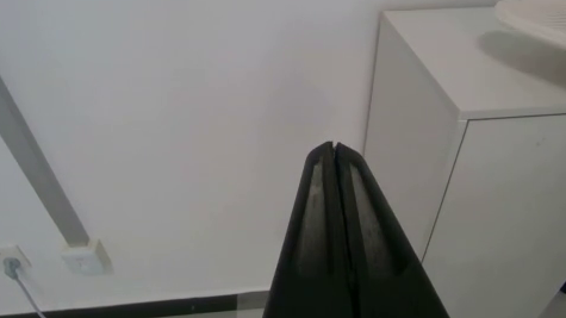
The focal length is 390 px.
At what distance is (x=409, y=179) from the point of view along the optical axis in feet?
1.603

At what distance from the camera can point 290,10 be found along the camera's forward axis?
22.25 inches

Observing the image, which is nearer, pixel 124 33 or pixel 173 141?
pixel 124 33

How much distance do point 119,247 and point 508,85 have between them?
0.798m

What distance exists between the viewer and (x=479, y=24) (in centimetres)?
50.0

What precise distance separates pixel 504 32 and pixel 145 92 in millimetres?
518

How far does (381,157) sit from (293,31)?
9.19 inches

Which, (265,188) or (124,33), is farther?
(265,188)

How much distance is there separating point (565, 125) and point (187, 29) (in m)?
0.482

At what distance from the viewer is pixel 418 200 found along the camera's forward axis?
461 mm

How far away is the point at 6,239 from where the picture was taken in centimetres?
82.0

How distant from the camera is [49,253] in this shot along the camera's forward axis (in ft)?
2.801

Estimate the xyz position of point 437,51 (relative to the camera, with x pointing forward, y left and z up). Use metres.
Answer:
(0.442, -0.178, 0.123)

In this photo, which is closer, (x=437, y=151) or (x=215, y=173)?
(x=437, y=151)

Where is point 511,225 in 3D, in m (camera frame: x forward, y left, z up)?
(0.441, -0.269, -0.079)

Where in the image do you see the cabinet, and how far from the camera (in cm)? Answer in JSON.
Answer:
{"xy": [435, 61], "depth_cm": 42.4}

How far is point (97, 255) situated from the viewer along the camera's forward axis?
83.9 centimetres

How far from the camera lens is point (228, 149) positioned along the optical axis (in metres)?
0.711
